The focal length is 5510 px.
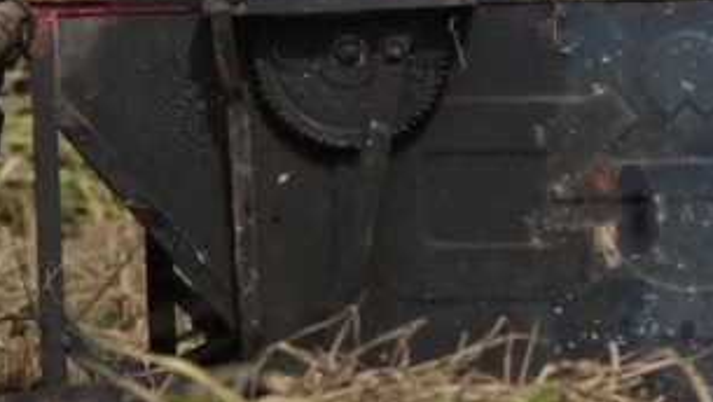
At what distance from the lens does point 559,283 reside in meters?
6.19

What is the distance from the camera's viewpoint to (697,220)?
242 inches

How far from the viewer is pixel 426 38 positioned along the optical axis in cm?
608

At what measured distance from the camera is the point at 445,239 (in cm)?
622

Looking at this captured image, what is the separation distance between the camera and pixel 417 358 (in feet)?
20.6

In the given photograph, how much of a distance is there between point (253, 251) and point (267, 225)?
0.07m

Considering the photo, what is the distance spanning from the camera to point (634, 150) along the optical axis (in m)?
6.13

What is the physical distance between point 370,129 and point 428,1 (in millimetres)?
213

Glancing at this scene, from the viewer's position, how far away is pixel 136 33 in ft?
20.4

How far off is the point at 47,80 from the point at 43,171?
0.50 ft

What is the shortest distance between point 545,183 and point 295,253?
1.02 feet

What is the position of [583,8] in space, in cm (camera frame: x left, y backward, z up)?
(-25, -608, 21)

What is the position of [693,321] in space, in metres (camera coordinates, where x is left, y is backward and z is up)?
(-0.38, -6.17, -0.13)

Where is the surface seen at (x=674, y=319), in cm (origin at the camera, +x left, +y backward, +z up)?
(-36, -617, -13)

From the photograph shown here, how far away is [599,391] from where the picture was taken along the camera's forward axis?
18.4 ft

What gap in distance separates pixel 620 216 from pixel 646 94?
14cm

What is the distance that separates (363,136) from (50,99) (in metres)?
0.38

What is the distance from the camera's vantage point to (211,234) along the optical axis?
20.7 ft
